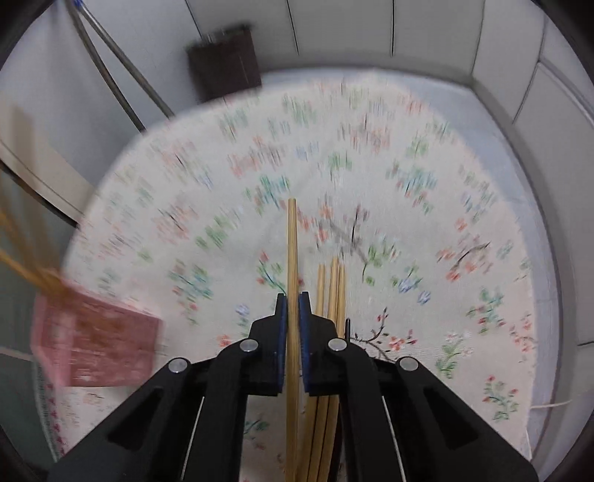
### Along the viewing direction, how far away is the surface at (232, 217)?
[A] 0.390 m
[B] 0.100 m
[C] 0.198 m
C

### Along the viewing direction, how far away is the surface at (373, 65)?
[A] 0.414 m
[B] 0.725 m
B

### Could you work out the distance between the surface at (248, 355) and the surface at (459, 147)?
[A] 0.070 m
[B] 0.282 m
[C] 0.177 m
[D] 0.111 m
B

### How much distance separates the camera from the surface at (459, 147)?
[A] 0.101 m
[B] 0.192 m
B

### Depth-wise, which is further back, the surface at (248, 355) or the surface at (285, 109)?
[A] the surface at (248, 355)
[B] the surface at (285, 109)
B

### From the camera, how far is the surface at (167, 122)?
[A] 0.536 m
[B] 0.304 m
B

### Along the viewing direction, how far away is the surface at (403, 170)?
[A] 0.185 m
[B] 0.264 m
A

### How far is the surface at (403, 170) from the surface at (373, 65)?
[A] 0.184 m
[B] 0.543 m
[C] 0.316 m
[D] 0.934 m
D

